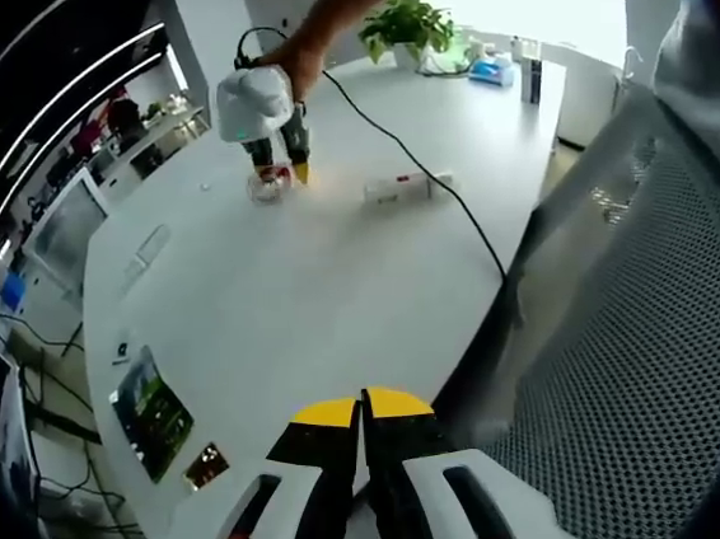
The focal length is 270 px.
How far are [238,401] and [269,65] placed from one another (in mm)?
343

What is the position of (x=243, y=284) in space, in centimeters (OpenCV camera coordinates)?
(-14.0, 1.8, 30.4)

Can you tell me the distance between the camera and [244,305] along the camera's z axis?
284 millimetres

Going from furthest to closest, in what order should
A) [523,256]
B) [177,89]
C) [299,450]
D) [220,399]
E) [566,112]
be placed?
[177,89]
[566,112]
[523,256]
[220,399]
[299,450]

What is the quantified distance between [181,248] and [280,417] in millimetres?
339

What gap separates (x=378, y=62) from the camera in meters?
1.031

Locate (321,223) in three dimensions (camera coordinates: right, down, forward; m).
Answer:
(-0.050, -0.059, 0.340)

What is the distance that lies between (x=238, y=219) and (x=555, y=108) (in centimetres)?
80.0

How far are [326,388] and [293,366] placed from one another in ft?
0.126

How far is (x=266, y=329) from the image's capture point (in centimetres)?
25.9

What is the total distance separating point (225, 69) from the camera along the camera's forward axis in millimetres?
1944

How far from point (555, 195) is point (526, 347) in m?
0.193

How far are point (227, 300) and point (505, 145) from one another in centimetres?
49.0

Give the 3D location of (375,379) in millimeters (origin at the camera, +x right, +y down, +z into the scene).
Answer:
(13, 91, 210)

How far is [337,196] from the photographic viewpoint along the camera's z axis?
36.8cm

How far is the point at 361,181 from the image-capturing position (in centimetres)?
38.0

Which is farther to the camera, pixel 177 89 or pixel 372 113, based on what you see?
pixel 177 89

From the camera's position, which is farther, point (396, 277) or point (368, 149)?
point (368, 149)

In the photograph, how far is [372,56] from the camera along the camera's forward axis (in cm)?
90.6

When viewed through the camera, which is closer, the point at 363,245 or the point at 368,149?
the point at 363,245

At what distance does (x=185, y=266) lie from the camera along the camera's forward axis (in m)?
0.354

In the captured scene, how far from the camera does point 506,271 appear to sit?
0.243 m

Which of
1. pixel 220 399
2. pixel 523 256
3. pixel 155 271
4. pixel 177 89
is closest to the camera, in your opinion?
pixel 220 399
